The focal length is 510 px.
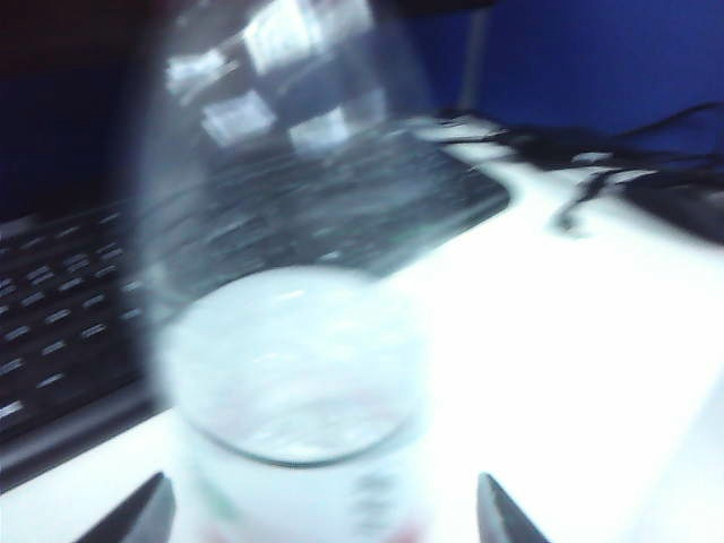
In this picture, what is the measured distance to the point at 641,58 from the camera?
0.591 metres

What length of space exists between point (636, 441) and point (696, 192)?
252 mm

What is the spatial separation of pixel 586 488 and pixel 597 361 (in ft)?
0.283

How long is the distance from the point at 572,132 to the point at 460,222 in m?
0.211

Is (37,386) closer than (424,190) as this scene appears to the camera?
Yes

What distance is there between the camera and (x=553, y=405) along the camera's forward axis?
0.897 ft

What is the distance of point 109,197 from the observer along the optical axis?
15.88 inches

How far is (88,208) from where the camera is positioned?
1.287ft

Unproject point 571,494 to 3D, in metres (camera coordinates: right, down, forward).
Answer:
(0.090, 0.100, 0.233)

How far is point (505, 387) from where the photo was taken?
0.283 metres

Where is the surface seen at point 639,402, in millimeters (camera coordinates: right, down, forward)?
(144, 69, 277)

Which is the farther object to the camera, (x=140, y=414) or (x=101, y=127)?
(x=101, y=127)

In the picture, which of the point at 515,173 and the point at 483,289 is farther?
the point at 515,173

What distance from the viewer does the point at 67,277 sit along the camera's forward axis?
29.3 cm

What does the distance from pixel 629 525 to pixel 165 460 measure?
208 millimetres

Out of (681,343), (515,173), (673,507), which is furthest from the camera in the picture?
(515,173)

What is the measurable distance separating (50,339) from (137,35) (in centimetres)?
16.9

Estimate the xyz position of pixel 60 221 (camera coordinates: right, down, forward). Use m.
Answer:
(-0.230, -0.038, 0.381)

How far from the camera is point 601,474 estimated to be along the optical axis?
9.53 inches

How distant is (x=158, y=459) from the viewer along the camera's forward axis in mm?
240

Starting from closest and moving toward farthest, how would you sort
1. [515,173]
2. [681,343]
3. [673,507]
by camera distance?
1. [673,507]
2. [681,343]
3. [515,173]

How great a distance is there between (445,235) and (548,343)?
117mm

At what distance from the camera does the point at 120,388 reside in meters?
0.247
